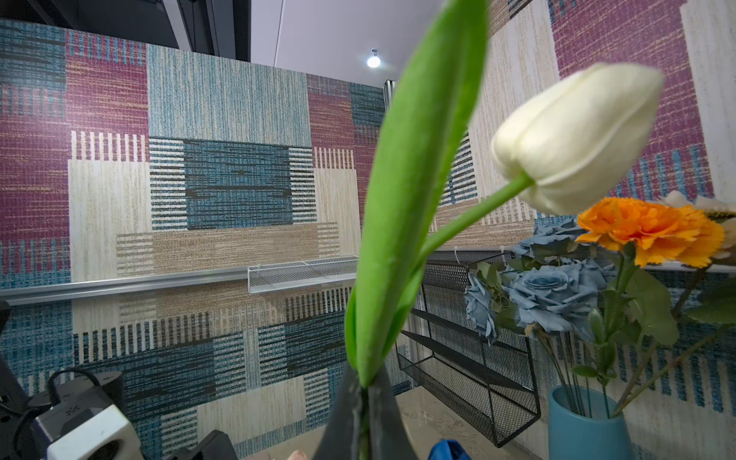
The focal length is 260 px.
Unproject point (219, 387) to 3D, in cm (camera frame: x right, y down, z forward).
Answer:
(-35.7, 37.2, 64.2)

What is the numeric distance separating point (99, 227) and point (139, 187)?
0.111 metres

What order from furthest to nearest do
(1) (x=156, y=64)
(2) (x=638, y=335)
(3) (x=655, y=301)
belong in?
1. (1) (x=156, y=64)
2. (2) (x=638, y=335)
3. (3) (x=655, y=301)

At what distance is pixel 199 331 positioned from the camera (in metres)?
0.633

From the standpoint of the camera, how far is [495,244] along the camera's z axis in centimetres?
58.4

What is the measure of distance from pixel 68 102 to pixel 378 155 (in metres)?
0.853

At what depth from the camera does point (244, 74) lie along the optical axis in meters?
0.718

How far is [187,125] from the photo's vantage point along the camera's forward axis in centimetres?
65.3

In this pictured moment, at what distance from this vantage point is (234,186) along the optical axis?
0.688 metres

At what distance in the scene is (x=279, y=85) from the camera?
757mm

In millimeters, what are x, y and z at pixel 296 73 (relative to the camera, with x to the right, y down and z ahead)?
(-204, -433, 781)

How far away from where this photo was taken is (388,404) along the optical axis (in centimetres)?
7.0

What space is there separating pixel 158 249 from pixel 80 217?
152 millimetres

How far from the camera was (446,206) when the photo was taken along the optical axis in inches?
27.95

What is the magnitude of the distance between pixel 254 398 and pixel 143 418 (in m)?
0.231

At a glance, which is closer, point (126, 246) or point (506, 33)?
point (506, 33)

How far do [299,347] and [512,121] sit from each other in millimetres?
764

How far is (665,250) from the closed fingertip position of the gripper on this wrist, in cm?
22.5

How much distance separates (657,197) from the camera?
350mm

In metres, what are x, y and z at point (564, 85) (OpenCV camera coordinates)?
(0.063, -0.042, 0.082)

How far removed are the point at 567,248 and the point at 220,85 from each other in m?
0.832

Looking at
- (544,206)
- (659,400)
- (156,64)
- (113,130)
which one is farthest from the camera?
(156,64)

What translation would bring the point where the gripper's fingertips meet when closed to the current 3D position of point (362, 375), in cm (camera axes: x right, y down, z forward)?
(0.1, -0.9, -1.7)

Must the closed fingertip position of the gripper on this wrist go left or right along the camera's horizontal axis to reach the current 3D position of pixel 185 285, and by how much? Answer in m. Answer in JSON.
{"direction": "left", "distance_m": 0.414}

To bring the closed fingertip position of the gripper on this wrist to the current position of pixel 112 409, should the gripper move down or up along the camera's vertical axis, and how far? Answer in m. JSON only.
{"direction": "down", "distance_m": 0.059}

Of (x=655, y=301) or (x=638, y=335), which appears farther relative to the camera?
(x=638, y=335)

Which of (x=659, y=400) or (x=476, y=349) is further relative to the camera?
(x=476, y=349)
